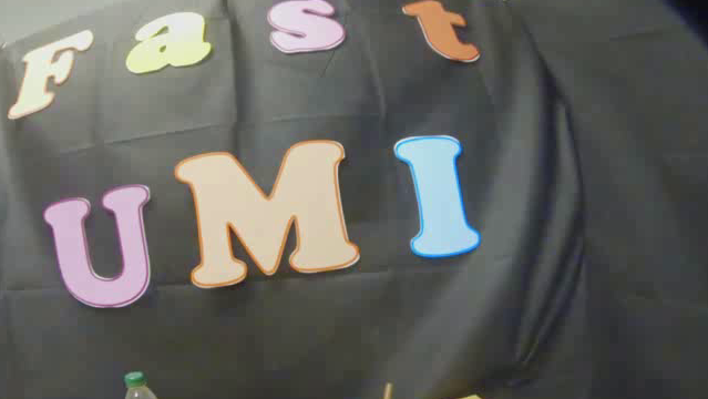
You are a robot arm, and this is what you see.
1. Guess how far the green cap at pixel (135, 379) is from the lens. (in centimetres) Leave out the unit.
40.8
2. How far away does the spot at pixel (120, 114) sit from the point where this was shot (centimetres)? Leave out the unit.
74.6
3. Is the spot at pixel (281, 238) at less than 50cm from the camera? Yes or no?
no
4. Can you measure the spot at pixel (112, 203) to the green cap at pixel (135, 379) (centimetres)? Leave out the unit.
47.9
